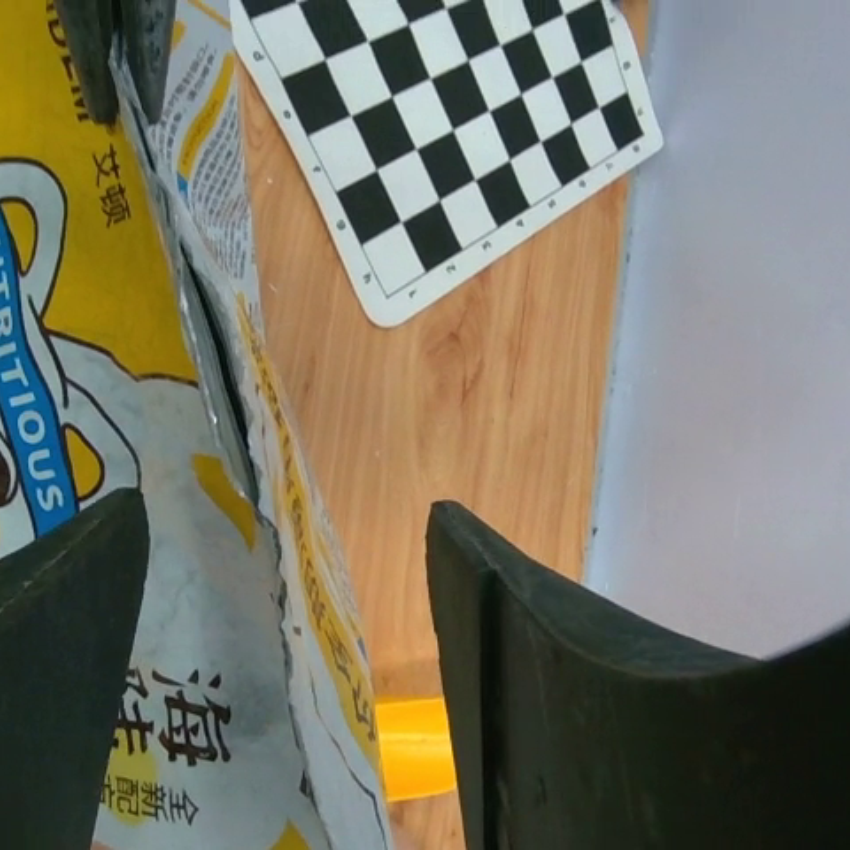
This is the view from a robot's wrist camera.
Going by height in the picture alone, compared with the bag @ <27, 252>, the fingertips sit lower.
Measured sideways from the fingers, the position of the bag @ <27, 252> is 0.06 metres to the left.
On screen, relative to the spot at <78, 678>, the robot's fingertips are higher.
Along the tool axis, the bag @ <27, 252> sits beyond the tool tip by 0.06 metres.
